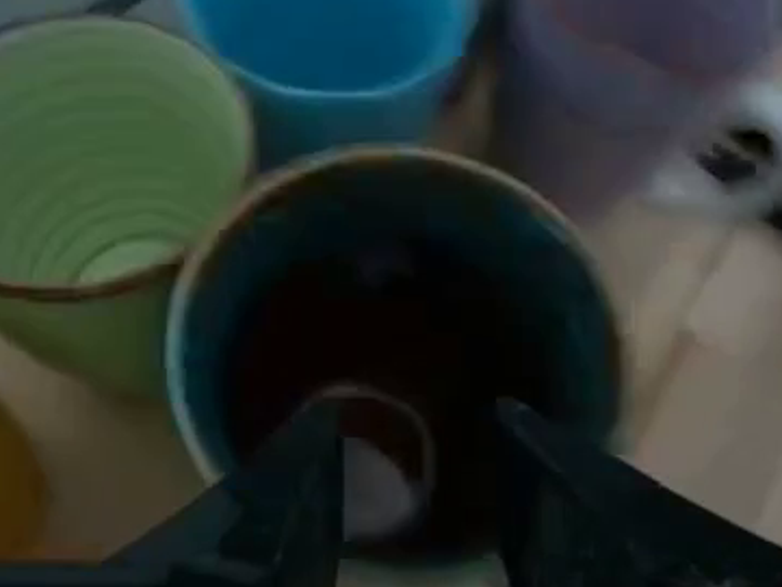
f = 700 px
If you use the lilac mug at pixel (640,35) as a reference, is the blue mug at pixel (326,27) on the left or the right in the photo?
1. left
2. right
1

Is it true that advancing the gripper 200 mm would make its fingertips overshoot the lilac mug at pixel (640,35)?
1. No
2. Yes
2

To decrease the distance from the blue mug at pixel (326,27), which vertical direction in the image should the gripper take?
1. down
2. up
2

